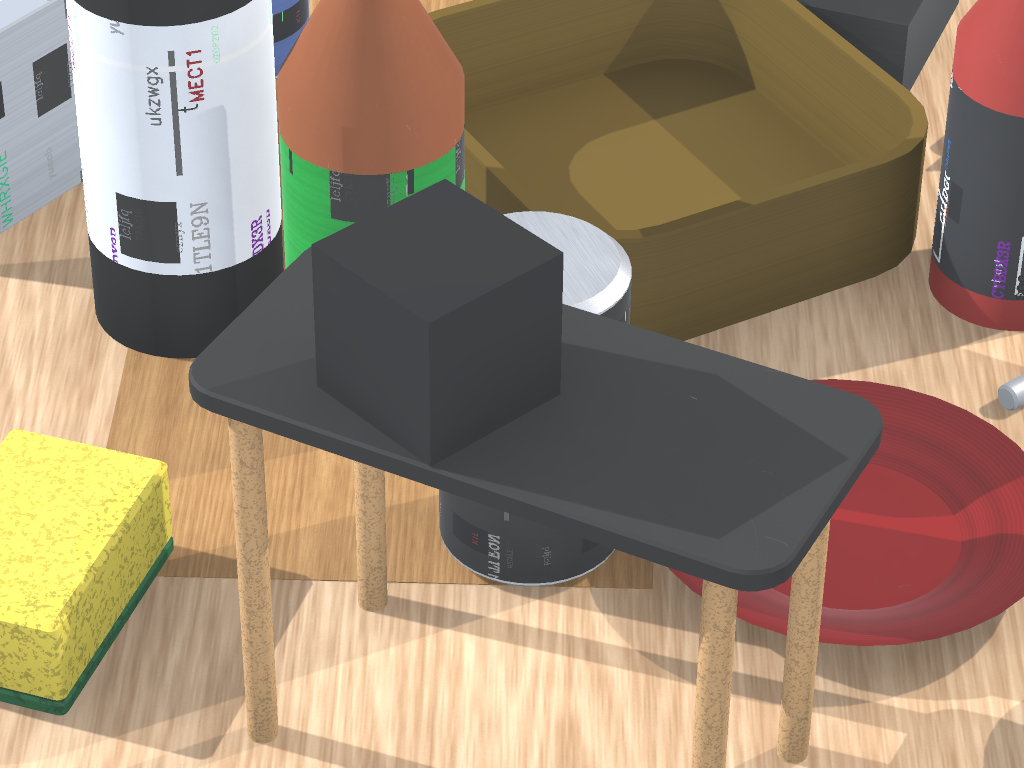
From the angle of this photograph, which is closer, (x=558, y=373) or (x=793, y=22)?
(x=558, y=373)

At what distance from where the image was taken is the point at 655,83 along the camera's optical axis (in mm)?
1332

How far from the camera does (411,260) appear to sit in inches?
34.58

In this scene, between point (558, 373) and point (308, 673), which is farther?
point (308, 673)

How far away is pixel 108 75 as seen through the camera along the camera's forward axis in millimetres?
1101

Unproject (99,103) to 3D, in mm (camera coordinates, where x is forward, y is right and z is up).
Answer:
(1112, -153, 104)

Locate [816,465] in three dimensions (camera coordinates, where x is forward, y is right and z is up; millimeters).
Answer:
(888, 90, -24)

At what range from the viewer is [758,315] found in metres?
1.198

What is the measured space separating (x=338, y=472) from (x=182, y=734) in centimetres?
14.7

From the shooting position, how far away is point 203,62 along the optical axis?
43.07 inches

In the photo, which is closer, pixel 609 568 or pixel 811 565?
pixel 811 565

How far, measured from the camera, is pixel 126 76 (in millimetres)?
1097

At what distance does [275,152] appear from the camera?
3.780 feet

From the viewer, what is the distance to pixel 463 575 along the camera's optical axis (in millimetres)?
1072

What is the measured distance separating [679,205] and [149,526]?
0.310 meters

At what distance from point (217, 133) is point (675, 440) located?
29.1cm

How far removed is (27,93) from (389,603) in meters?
0.295

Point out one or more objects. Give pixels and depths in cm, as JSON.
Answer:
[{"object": "block", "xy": [438, 320], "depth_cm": 85.6}, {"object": "sponge", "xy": [72, 560], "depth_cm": 101.4}]
